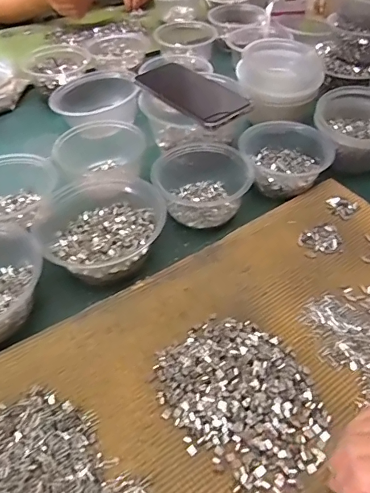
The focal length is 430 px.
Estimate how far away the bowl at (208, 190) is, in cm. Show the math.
Endpoints: (150, 179), (253, 179)
Real size ≈ 12.4 cm
Apparent size = 253 - 150 = 103 px
Distance from the camera = focal length * real size / apparent size = 430 * 12.4 / 103 = 51.8 cm
